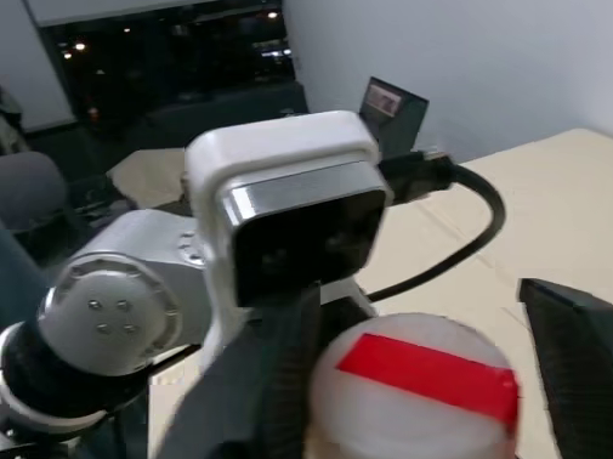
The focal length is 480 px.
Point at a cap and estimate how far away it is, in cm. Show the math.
Position in the image: (409, 445)
Endpoints: (311, 426), (517, 426)
Apparent size = 517 − 311 = 206 px
Real size ≈ 3.7 cm
Depth = focal length × real size ÷ apparent size = 480 × 3.7 ÷ 206 = 8.6 cm
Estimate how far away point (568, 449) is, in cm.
8.2
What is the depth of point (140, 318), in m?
0.21
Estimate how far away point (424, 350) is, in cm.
9.3
